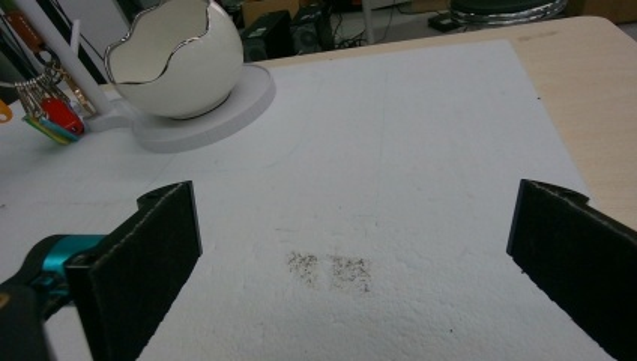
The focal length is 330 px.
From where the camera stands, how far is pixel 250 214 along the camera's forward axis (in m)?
0.234

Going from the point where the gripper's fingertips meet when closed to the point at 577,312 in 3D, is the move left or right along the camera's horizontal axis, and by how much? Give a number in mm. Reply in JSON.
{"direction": "right", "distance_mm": 47}

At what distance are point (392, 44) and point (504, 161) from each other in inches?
11.28

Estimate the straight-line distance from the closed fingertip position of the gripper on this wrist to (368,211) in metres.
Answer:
0.103

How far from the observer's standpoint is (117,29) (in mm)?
1740

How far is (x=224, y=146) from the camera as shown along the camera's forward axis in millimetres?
310

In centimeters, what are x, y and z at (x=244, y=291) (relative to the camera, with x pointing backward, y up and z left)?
(-18.8, -6.4, 4.3)

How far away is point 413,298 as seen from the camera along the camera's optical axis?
16.3 cm

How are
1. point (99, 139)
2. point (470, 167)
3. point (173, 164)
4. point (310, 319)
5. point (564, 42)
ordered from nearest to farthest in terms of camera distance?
point (310, 319) < point (470, 167) < point (173, 164) < point (564, 42) < point (99, 139)

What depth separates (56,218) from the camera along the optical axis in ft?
0.936

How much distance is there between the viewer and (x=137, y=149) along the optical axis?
1.138 ft

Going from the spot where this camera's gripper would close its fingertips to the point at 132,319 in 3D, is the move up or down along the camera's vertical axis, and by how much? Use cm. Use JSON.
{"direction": "down", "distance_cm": 1.9}

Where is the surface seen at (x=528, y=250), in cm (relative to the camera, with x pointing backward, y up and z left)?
(-8.3, -1.8, -5.4)

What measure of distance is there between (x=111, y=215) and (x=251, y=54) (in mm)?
1473

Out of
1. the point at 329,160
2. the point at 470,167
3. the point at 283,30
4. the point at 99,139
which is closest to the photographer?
the point at 470,167

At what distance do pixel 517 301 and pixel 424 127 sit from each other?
152mm

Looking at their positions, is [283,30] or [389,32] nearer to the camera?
[283,30]

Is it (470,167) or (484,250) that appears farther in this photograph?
(470,167)

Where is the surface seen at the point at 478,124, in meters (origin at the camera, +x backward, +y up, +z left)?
(-0.252, 0.044, -0.125)

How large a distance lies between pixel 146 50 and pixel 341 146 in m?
0.253

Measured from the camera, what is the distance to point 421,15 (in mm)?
2133

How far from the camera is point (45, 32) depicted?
341mm

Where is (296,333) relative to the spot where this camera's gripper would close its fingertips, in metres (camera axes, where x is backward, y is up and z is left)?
(-0.051, -0.068, 0.020)

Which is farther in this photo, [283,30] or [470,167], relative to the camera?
[283,30]

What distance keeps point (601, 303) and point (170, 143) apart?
1.081ft

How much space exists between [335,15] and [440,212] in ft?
8.197

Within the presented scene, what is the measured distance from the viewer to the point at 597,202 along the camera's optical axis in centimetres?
18.7
